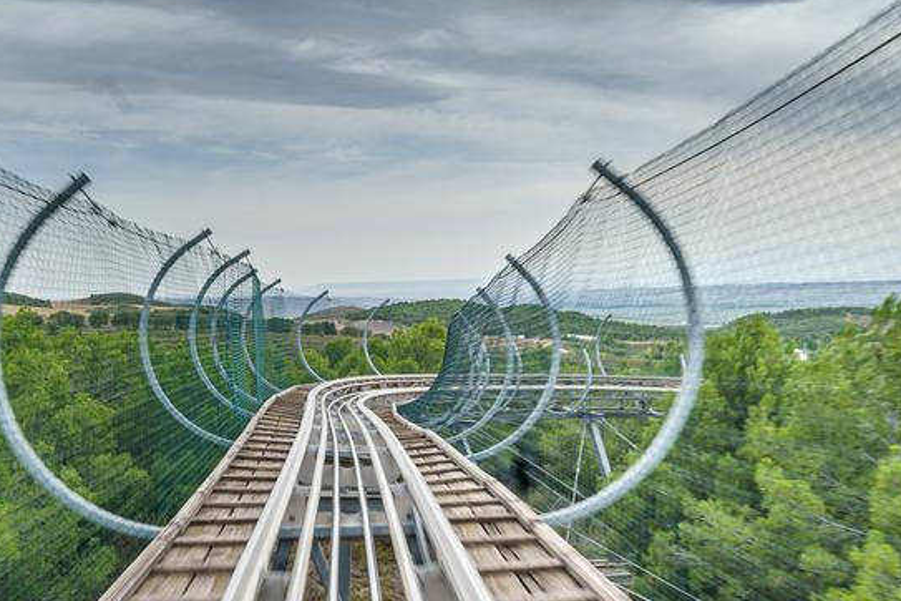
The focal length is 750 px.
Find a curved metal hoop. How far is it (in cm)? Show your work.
Location: (686, 372)
Edge pixels: (618, 500), (666, 221)
Size in the image = sqrt((666 - 618)^2 + (500 - 221)^2) = 283 px
Real size: about 113.0 cm
Depth = focal length * real size / size in the image = 750 * 113.0 / 283 = 299.5 cm
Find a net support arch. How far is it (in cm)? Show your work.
Location: (2, 387)
Edge pixels: (10, 244), (78, 515)
Size in the image = sqrt((78 - 10)^2 + (515 - 244)^2) = 279 px
Real size: about 104.1 cm
Depth = focal length * real size / size in the image = 750 * 104.1 / 279 = 279.8 cm
